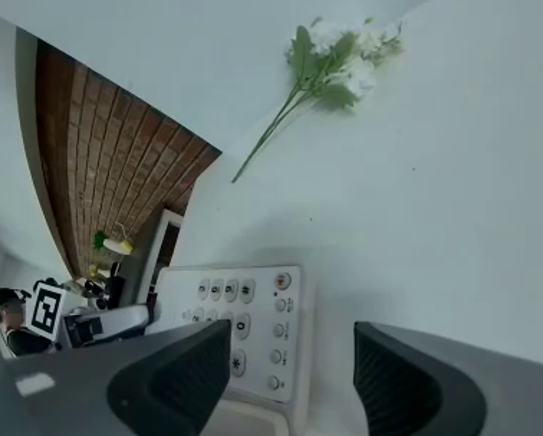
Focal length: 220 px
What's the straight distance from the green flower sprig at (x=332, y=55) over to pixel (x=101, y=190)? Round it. 136 cm
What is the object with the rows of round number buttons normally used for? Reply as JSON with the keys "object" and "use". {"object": "telephone", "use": "making and receiving calls"}
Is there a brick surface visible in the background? Yes, there is a brown brick surface on the left side of the photo.
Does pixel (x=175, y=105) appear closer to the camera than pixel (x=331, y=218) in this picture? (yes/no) No
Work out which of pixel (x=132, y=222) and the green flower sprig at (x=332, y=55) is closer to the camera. The green flower sprig at (x=332, y=55)
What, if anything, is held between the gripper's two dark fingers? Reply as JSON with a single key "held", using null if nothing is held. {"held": null}
